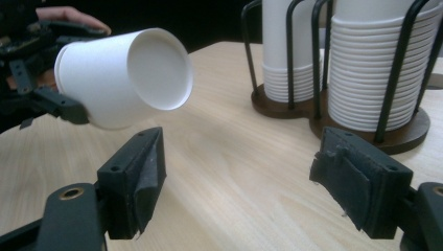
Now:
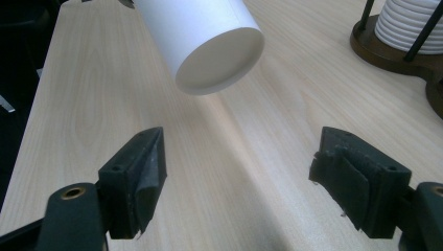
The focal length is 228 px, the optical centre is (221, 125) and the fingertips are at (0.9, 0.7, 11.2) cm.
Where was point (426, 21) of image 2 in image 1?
[287, 81]
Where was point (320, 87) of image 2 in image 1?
[237, 146]
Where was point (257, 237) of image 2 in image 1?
out of view
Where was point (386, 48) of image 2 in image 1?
[276, 104]
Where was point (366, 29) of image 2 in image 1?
[260, 94]
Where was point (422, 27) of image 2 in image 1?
[287, 85]
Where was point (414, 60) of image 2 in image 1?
[295, 107]
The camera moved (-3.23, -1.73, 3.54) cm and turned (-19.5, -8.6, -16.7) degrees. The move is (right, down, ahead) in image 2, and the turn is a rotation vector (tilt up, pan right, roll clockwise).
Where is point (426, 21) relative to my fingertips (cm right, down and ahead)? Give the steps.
Match in image 1: (287, 81)
Lens distortion: small
With the camera's turn undone = (287, 81) rotated by (19.5, 8.6, 16.7) degrees = (362, 18)
Parallax in x = 362 - 426 = -64 px
Pixels from centre = 362 - 221 = 141 px
Depth = (focal length * move right - pixels from centre * move ahead) / parallax = (228 * (-3.23) - 141 * 3.54) / (-64) = (-736.44 - 499.14) / (-64) = -1235.58 / (-64) = 19.3 cm
Right of the camera ~ 17.5 cm
Down from the camera ~ -8.9 cm
Offset = (right, down, depth) - fingertips = (17.5, -8.9, 19.3) - (0.9, 0.7, 11.2) = (16.6, -9.6, 8.1) cm
Would closing now pinch that exact spot? no
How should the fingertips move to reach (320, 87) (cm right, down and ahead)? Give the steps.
Match in image 1: (237, 146)
Lens distortion: small
With the camera's turn undone = (237, 146) rotated by (19.5, 8.6, 16.7) degrees = (277, 77)
Parallax in x = 277 - 320 = -43 px
Pixels from centre = 277 - 221 = 56 px
Depth = (focal length * move right - pixels from centre * move ahead) / parallax = (228 * (-3.23) - 56 * 3.54) / (-43) = (-736.44 - 198.24) / (-43) = -934.68 / (-43) = 21.7 cm
Right of the camera = (x - centre x) * depth / focal length = (320 - 221) * 21.7 / 228 = 9.4 cm
Down from the camera = (y - centre y) * depth / focal length = (87 - 125) * 21.7 / 228 = -3.6 cm
Offset = (right, down, depth) - fingertips = (9.4, -3.6, 21.7) - (0.9, 0.7, 11.2) = (8.5, -4.3, 10.5) cm
Would closing now pinch that exact spot? no
